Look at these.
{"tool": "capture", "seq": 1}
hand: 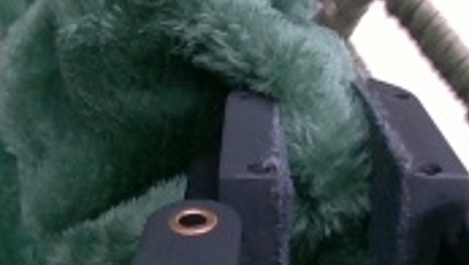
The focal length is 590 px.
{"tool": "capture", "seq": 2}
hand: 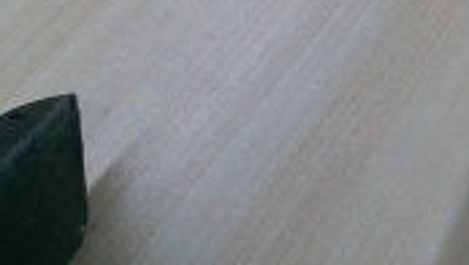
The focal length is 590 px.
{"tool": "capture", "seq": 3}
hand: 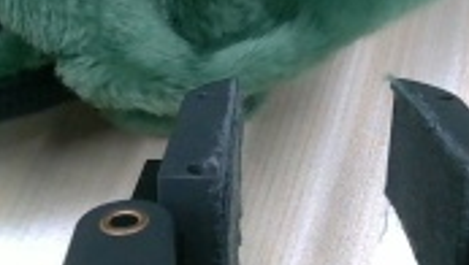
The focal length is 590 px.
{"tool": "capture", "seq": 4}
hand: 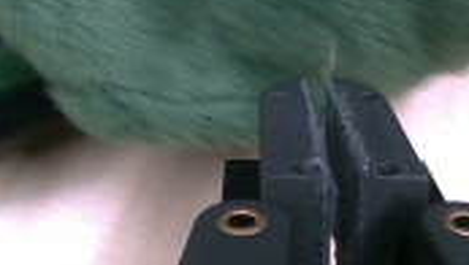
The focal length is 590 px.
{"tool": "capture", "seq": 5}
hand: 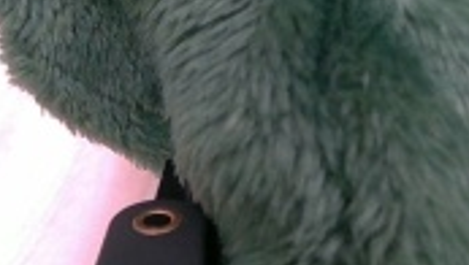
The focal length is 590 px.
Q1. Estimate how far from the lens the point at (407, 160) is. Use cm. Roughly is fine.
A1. 6 cm.

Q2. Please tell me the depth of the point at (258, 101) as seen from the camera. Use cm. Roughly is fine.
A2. 7 cm.

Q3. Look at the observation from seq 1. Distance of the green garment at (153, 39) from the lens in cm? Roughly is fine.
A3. 10 cm.

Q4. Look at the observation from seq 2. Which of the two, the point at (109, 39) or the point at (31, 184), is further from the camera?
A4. The point at (109, 39).

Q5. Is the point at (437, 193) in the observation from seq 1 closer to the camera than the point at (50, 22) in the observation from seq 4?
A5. Yep.

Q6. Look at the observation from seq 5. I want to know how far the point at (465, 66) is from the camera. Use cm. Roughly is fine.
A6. 7 cm.

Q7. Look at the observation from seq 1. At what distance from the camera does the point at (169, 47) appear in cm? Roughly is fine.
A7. 10 cm.

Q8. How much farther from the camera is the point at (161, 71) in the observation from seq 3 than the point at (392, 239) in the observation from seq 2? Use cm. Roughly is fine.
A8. 4 cm.

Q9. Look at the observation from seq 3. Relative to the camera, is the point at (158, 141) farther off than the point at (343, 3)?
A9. Yep.

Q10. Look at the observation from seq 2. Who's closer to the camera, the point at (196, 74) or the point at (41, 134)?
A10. The point at (41, 134).

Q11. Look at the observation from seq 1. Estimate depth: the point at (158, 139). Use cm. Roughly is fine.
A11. 11 cm.

